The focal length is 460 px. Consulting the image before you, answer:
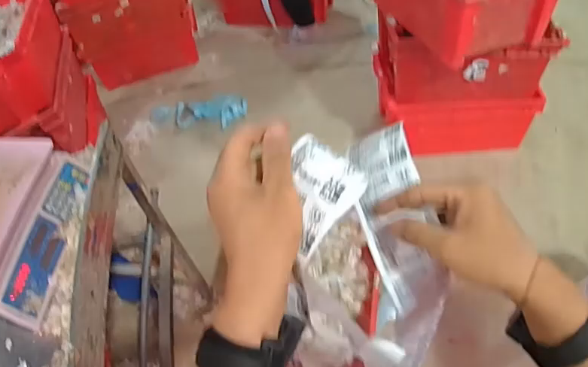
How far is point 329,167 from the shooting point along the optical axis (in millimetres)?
332

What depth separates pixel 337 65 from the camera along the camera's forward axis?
2.309 metres

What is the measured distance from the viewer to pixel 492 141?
1.828 m

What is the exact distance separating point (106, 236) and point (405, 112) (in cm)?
114.6

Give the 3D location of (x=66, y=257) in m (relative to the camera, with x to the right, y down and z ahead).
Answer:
(-0.434, 0.118, 0.796)

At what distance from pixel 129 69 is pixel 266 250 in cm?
229.7

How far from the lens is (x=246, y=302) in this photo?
0.302 meters

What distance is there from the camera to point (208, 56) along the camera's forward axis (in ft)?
7.952

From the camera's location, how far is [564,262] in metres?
1.475

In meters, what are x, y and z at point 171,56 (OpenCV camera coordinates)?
(-0.635, -0.664, 2.269)

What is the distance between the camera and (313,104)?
2.146 m

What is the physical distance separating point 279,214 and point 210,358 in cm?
11.0

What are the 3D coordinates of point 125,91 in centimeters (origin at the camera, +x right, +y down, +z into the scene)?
(-86.4, -49.6, 223.4)

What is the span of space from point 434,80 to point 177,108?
3.838 ft

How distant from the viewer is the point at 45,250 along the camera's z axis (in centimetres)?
78.7

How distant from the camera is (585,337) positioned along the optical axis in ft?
0.865
